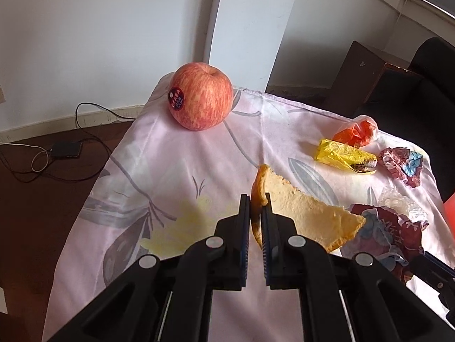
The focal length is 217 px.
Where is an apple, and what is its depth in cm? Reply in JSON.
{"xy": [201, 97], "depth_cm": 22.5}
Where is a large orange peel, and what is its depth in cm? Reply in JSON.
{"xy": [306, 217], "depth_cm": 14.5}
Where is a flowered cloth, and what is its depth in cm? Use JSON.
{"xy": [187, 160], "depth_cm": 23.0}
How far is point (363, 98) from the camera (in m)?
0.763
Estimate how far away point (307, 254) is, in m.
0.071
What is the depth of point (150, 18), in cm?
61.4
